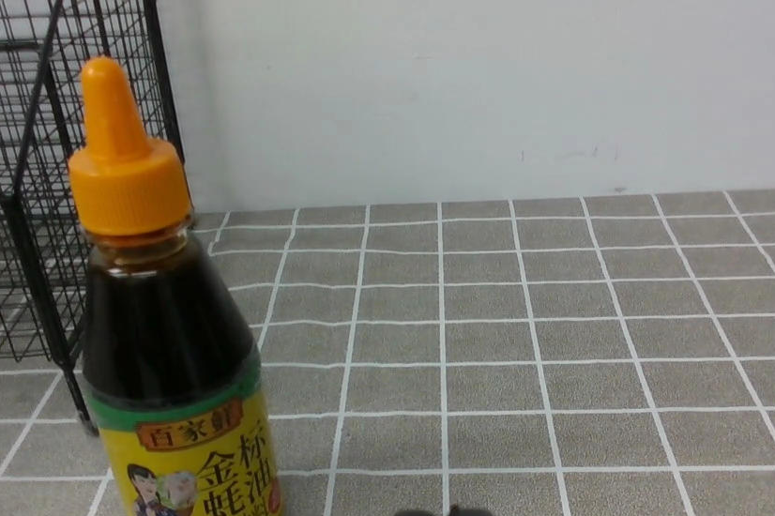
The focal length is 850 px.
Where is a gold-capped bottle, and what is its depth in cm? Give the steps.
Location: (174, 386)
Edges: (84, 335), (235, 305)
Size in pixels = √((235 − 84)² + (335 − 305)²) = 154 px
Actual size ≈ 4.7 cm
Depth = focal length × actual size ÷ size in pixels = 850 × 4.7 ÷ 154 = 25.9 cm
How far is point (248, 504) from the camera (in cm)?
30.6
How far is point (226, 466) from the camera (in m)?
0.290
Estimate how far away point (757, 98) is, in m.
0.558
